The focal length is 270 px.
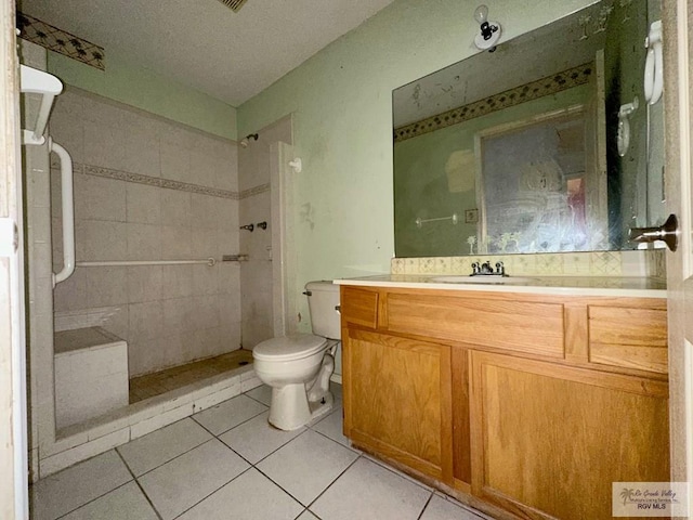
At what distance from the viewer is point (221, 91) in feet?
7.97

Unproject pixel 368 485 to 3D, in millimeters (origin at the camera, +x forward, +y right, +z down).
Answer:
(1094, 88, 898)

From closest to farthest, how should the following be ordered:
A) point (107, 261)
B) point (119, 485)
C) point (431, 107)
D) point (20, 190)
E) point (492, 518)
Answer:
point (20, 190) < point (492, 518) < point (119, 485) < point (431, 107) < point (107, 261)

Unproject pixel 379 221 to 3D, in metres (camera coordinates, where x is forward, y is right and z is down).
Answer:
(1.71, 0.21, -0.24)

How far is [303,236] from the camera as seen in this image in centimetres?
214

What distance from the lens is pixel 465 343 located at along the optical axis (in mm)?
929

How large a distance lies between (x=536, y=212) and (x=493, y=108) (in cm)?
56

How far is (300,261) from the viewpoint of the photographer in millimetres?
2156

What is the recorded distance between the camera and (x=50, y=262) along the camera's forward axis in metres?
1.27

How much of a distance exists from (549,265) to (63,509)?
2.12 metres

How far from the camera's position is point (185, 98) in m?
2.35

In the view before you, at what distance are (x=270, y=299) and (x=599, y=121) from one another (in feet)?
7.65

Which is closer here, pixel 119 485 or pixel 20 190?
pixel 20 190

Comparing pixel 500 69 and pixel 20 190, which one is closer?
pixel 20 190

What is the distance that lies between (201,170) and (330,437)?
2344mm

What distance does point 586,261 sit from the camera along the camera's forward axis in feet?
3.59

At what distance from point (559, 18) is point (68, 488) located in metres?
2.81

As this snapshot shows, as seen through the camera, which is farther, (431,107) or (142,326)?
(142,326)

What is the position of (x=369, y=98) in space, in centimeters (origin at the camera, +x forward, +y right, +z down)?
(173, 15, -102)

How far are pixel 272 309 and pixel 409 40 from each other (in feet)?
6.96

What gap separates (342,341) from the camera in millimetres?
1290

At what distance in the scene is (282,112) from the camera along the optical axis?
2262 millimetres

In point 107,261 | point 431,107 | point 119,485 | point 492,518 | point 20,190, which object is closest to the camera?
point 20,190
